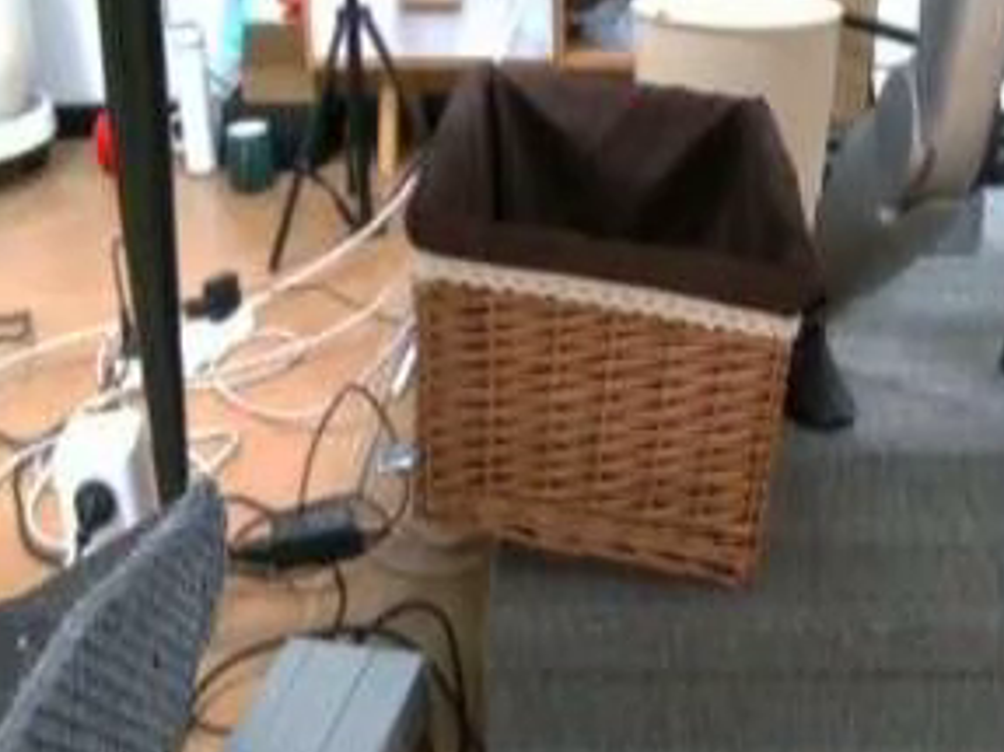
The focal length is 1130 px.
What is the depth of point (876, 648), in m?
0.910
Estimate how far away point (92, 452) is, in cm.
105.2
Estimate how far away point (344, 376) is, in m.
1.563
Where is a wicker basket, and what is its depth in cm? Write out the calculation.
Location: (596, 414)
Edges: (420, 391), (775, 451)
Size in pixels = sqrt((775 - 420)^2 + (451 - 391)^2) = 360 px
True size ≈ 28.7 cm
Distance from the camera = focal length * true size / size in pixels = 1130 * 28.7 / 360 = 90.1 cm
